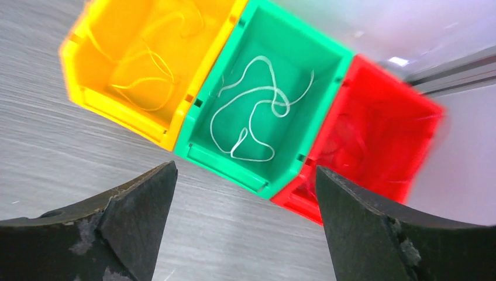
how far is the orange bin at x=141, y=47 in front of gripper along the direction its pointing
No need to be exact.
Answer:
20 centimetres
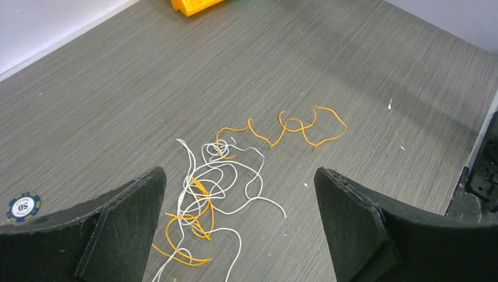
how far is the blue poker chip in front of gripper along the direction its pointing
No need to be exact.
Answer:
7 centimetres
